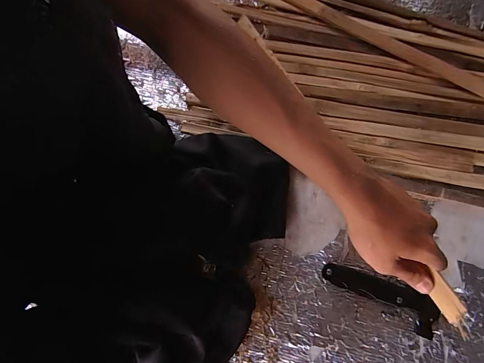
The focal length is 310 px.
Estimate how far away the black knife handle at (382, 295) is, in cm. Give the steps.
Edge pixels: (323, 266), (433, 331)
Physical size ≈ 17.2 cm
Apparent size = √((433 − 323)² + (331 − 266)²) = 128 px
Depth = focal length × physical size ÷ apparent size = 310 × 17.2 ÷ 128 = 41.7 cm
